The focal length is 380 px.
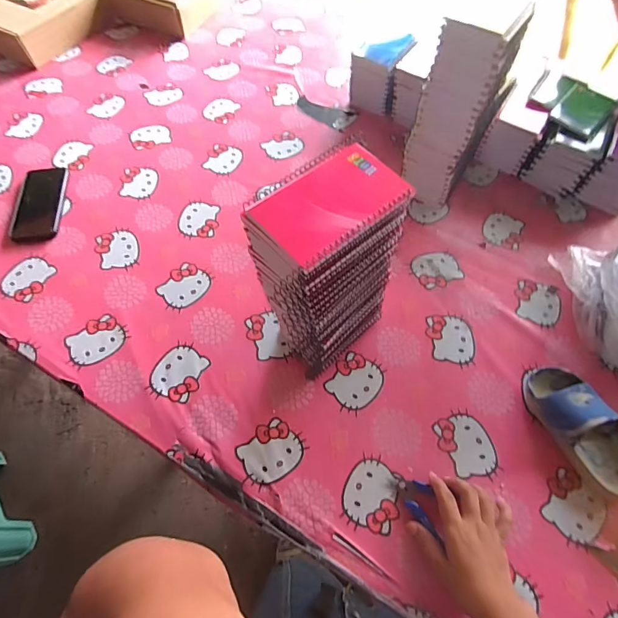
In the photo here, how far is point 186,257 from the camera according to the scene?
66.8cm

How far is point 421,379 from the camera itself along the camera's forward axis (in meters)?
0.547

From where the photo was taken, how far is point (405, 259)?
65.4 centimetres

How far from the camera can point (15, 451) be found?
1367 millimetres

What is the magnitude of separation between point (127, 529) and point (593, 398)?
4.377 ft

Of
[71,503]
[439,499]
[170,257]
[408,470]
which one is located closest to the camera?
[439,499]

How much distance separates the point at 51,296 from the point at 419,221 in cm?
63.9

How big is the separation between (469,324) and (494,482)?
0.232 meters

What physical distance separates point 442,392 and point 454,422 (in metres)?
0.043

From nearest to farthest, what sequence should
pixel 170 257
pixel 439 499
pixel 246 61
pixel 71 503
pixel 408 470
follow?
pixel 439 499 < pixel 408 470 < pixel 170 257 < pixel 246 61 < pixel 71 503

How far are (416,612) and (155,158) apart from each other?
865 mm

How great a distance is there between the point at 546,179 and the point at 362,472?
2.103 feet

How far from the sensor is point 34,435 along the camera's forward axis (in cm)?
138.6

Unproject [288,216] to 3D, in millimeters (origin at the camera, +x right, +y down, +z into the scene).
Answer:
(-16, -78, 328)

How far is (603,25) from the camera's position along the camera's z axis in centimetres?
129.2

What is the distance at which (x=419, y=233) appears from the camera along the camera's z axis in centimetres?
67.8

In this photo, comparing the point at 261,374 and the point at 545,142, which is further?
the point at 545,142

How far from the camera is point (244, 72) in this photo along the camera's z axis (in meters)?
0.930

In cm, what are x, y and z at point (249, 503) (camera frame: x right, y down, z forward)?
(-7.4, 24.6, 47.1)

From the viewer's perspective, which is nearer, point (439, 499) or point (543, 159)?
point (439, 499)

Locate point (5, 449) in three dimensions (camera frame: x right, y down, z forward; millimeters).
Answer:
(-1056, 495, 1359)

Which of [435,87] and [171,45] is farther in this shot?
[171,45]

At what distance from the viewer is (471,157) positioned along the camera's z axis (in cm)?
77.0
